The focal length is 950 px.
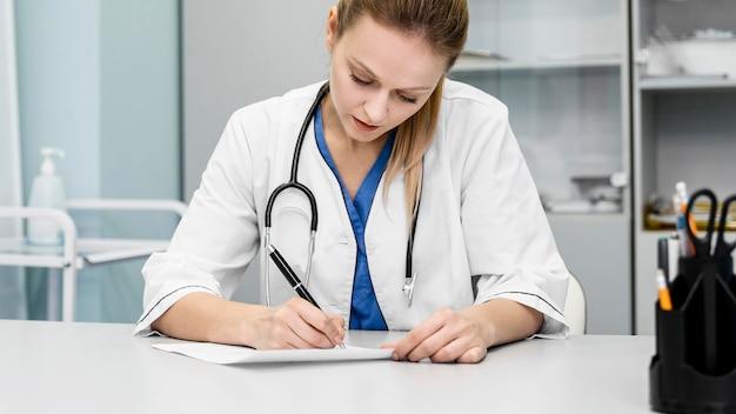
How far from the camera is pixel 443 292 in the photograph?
1.42 meters

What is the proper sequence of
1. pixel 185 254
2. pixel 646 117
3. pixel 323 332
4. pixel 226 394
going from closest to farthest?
1. pixel 226 394
2. pixel 323 332
3. pixel 185 254
4. pixel 646 117

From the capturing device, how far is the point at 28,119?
7.76 feet

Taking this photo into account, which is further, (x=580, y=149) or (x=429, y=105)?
(x=580, y=149)

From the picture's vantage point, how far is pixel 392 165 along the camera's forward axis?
1.41 metres

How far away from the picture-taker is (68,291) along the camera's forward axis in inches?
78.0

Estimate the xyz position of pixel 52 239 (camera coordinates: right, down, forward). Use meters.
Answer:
(-0.73, 0.08, 2.21)

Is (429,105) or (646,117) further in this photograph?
(646,117)

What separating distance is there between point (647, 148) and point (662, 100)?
9.5 inches

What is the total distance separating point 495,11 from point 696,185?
78cm

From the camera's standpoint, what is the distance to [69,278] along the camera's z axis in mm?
1995

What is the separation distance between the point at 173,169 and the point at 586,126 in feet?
4.12

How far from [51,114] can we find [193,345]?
1.42 meters

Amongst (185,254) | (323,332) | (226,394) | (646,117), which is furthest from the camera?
(646,117)

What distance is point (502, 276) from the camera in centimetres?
133

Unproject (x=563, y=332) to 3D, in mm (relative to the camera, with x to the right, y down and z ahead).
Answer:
(263, 168, 1277)

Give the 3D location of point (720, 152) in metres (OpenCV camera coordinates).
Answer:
(1.03, -0.16, 2.78)

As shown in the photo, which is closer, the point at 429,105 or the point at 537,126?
the point at 429,105

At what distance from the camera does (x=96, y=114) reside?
250 cm

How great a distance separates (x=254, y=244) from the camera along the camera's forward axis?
58.2 inches

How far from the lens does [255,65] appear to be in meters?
2.90

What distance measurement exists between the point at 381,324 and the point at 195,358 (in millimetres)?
391

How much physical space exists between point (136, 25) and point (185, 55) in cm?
27
